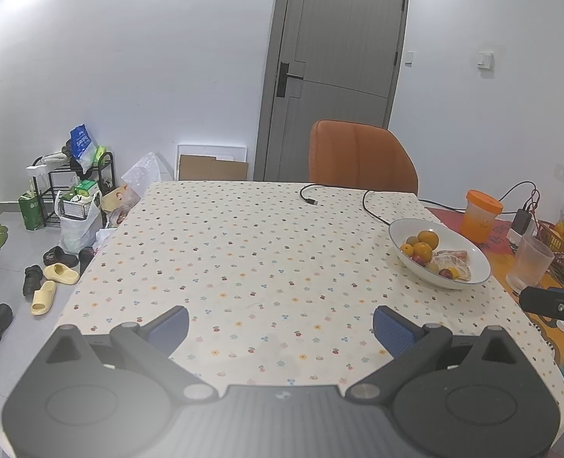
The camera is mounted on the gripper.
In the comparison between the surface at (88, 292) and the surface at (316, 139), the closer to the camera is the surface at (88, 292).
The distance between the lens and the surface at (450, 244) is 500 mm.
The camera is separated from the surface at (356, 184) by 924 mm.
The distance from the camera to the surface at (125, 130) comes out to 1622 mm.
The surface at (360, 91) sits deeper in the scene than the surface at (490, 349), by 1642 mm.
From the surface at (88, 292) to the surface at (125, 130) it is 1716 mm.
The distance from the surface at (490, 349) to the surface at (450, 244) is 502 mm.
